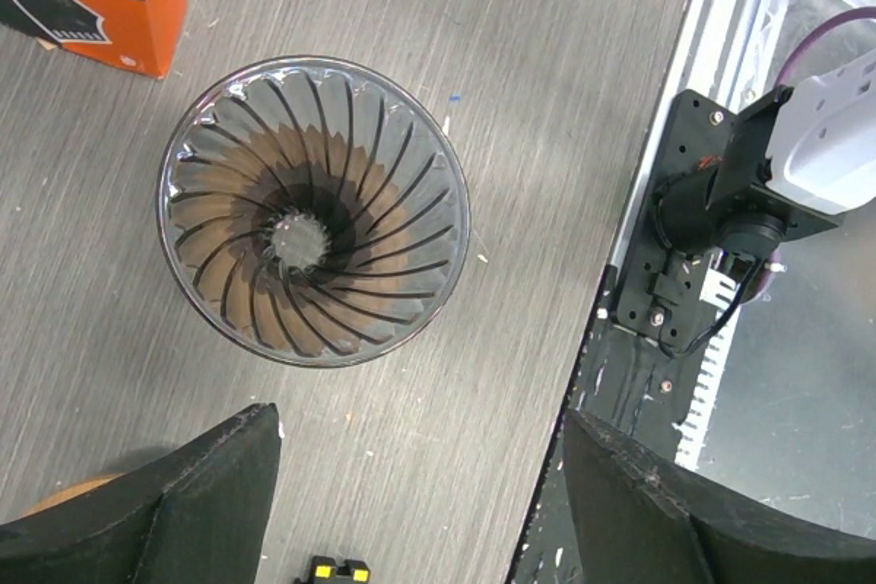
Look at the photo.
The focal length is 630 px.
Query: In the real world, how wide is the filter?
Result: The filter: about 0.109 m.
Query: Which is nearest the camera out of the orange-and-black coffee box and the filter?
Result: Looks like the filter.
